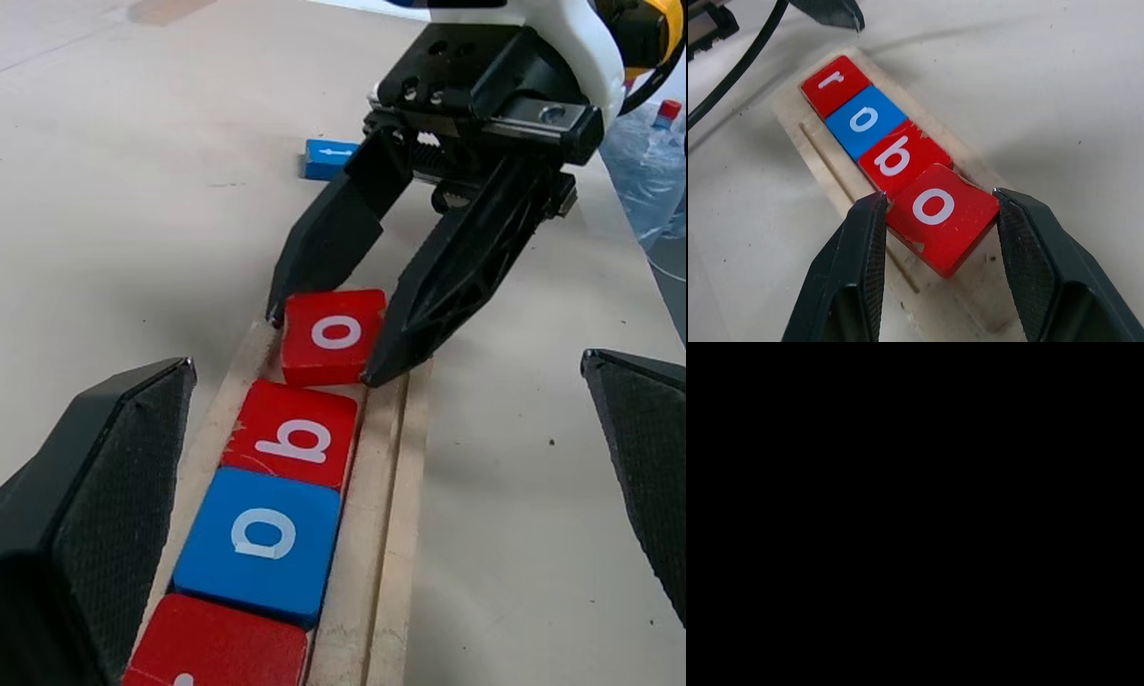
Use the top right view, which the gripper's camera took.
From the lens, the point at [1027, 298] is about 7 cm away.
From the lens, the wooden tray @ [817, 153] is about 14 cm away.
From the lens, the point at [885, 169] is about 12 cm away.
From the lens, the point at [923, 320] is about 10 cm away.
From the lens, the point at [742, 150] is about 17 cm away.
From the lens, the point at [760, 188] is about 15 cm away.
